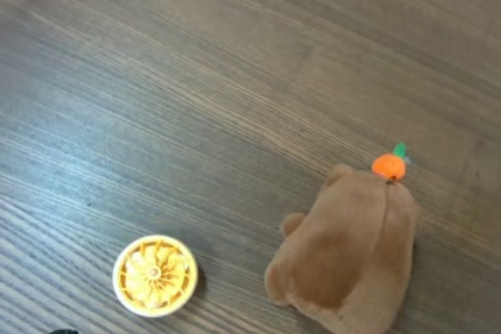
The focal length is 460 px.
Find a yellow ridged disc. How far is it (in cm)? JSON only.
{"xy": [154, 270], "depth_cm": 28.3}
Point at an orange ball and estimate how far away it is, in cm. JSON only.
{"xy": [388, 165], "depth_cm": 31.5}
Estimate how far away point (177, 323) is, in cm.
30.2
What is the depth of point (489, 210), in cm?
37.9
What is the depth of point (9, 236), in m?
0.293
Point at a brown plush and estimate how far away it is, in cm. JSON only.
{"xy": [337, 274], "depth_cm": 25.2}
